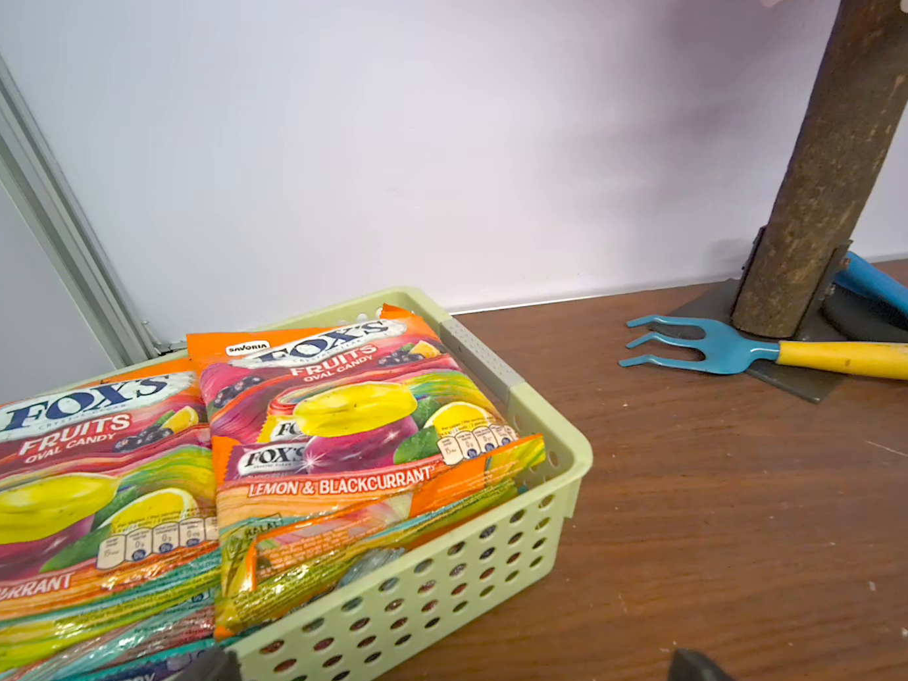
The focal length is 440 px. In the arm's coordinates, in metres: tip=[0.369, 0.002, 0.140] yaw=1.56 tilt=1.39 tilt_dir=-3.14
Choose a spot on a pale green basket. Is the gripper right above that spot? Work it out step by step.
Pale green basket: at (395, 595)
Spot straight below the gripper: below the image
Error right in the image: about -0.025 m
Error up in the image: about 0.048 m
Image right, in the arm's axes = (cos(yaw), sin(yaw)) = (cos(1.56), sin(1.56)) = (0.011, 1.000)
Image up, in the arm's axes = (-sin(yaw), cos(yaw)) = (-1.000, 0.011)
Move = error right * image right + error up * image up = -0.025 * (0.011, 1.000) + 0.048 * (-1.000, 0.011) = (-0.048, -0.024) m
Target = tip + move = (0.369, 0.002) + (-0.048, -0.024) = (0.321, -0.022) m
Distance to move = sqrt((-0.048)^2 + (-0.024)^2) = 0.054 m
Lined up (within 0.02 m)? 0.054 >= 0.02, so no
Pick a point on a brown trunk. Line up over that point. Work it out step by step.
Brown trunk: at (826, 158)
Spot straight below the gripper: below the image
Error right in the image: about 0.266 m
Error up in the image: about 0.296 m
Image right, in the arm's axes = (cos(yaw), sin(yaw)) = (cos(1.56), sin(1.56)) = (0.011, 1.000)
Image up, in the arm's axes = (-sin(yaw), cos(yaw)) = (-1.000, 0.011)
Move = error right * image right + error up * image up = 0.266 * (0.011, 1.000) + 0.296 * (-1.000, 0.011) = (-0.293, 0.269) m
Target = tip + move = (0.369, 0.002) + (-0.293, 0.269) = (0.076, 0.271) m
Distance to move = sqrt((-0.293)^2 + 0.269^2) = 0.398 m
Lined up before the move (within 0.02 m)? 0.398 >= 0.02, so no
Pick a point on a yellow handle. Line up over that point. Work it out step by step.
Yellow handle: at (865, 361)
Spot straight below the gripper: below the image
Error right in the image: about 0.309 m
Error up in the image: about 0.237 m
Image right, in the arm's axes = (cos(yaw), sin(yaw)) = (cos(1.56), sin(1.56)) = (0.011, 1.000)
Image up, in the arm's axes = (-sin(yaw), cos(yaw)) = (-1.000, 0.011)
Move = error right * image right + error up * image up = 0.309 * (0.011, 1.000) + 0.237 * (-1.000, 0.011) = (-0.234, 0.312) m
Target = tip + move = (0.369, 0.002) + (-0.234, 0.312) = (0.135, 0.314) m
Distance to move = sqrt((-0.234)^2 + 0.312^2) = 0.390 m
Lined up before the move (within 0.02 m)? 0.390 >= 0.02, so no
